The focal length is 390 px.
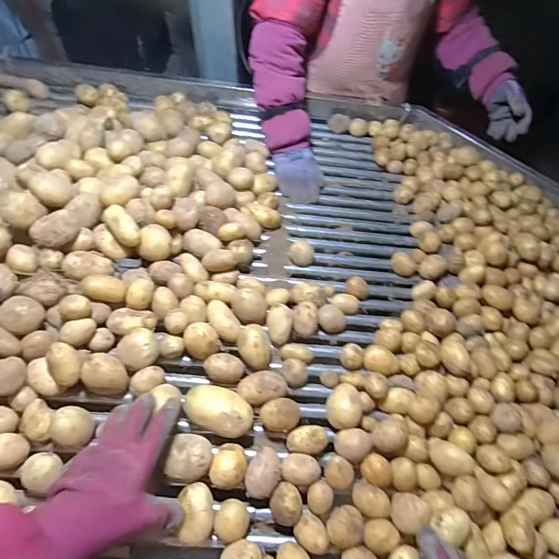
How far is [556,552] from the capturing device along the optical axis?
0.446 metres

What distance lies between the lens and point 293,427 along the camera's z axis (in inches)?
20.31

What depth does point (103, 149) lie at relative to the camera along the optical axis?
71.7cm

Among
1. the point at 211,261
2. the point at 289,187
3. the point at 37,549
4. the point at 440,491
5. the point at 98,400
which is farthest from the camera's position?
the point at 289,187

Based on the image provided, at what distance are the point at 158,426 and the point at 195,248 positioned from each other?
0.973 ft

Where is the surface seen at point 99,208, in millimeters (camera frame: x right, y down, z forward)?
(-285, -112, 620)

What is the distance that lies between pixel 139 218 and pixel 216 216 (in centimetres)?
12.5

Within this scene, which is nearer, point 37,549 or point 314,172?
point 37,549

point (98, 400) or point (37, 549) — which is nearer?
point (37, 549)

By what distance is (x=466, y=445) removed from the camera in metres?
0.497

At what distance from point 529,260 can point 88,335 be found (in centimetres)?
73.2

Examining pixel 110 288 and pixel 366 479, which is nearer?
pixel 366 479

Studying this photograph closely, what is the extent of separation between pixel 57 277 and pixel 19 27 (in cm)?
222.7

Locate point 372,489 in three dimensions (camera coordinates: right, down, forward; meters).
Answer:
(0.113, 0.257, 0.477)

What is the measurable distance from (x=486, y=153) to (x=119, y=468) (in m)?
0.939

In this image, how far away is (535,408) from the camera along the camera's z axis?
55.3 centimetres

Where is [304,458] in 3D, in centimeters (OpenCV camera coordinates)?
(3.1, 22.4, 49.0)

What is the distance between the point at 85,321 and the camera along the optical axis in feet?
1.772

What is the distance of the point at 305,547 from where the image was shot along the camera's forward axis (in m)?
0.439

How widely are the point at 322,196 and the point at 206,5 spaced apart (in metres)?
0.495

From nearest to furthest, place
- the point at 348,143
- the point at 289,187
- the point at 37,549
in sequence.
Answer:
the point at 37,549
the point at 289,187
the point at 348,143

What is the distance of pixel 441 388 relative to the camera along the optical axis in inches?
21.33

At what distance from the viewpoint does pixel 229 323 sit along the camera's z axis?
0.573 m
